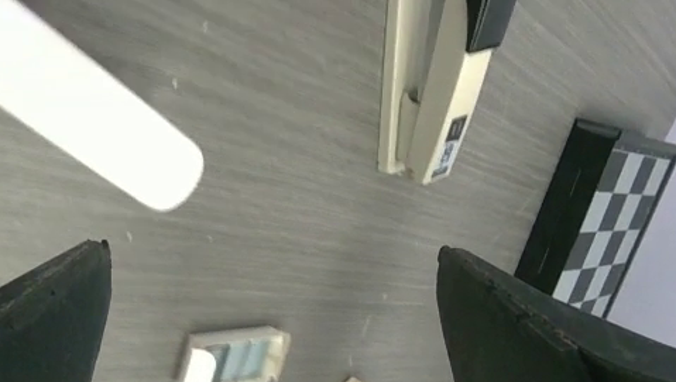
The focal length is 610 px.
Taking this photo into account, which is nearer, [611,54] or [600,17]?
[600,17]

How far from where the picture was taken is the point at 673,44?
0.60 meters

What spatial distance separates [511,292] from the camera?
0.360 feet

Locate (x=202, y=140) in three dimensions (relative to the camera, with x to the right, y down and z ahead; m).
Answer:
(-0.062, -0.023, 0.271)

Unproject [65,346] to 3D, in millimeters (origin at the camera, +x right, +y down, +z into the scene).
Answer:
(-53, 30, 114)

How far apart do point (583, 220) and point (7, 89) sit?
0.46 metres

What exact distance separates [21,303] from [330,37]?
9.08 inches

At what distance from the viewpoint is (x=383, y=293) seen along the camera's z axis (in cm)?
42.0

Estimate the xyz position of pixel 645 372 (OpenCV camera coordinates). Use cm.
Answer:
(3.4, 2.1, 7.2)

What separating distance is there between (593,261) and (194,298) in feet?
1.30

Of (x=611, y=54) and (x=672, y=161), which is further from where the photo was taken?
(x=672, y=161)

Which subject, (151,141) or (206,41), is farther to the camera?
(206,41)

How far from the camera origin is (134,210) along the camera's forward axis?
26.0 cm

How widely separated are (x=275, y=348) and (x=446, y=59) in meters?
0.18

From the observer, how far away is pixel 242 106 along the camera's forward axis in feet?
0.92

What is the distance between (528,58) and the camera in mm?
434

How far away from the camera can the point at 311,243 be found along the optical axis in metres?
0.35

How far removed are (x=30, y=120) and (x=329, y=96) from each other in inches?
6.72

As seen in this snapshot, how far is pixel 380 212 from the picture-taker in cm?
38.3

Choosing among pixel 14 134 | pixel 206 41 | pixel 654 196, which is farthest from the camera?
pixel 654 196

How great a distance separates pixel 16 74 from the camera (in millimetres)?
167

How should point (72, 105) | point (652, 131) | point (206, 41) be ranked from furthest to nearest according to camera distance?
1. point (652, 131)
2. point (206, 41)
3. point (72, 105)

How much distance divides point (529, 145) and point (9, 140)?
382mm
